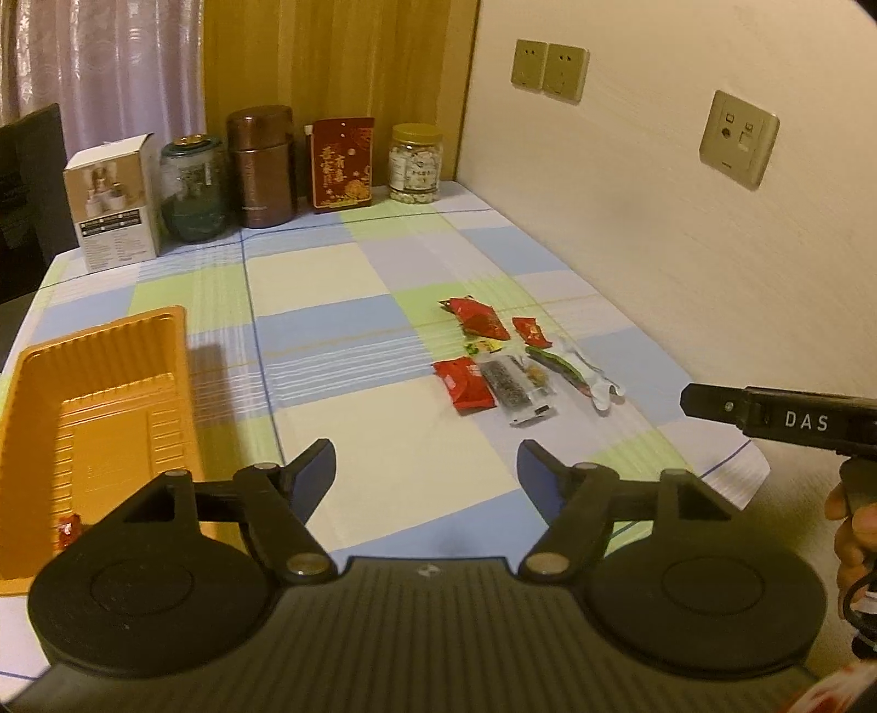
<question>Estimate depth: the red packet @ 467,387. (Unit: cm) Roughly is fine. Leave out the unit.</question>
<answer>38</answer>
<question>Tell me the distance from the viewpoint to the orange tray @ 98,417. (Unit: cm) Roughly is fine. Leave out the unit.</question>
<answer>31</answer>
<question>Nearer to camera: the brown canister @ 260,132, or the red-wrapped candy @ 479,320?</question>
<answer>red-wrapped candy</answer>
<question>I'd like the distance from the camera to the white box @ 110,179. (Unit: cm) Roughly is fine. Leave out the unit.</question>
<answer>42</answer>
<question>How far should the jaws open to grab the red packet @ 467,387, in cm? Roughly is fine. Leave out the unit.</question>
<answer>4</answer>
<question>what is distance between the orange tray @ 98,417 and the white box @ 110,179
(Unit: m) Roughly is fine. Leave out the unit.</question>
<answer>0.35</answer>
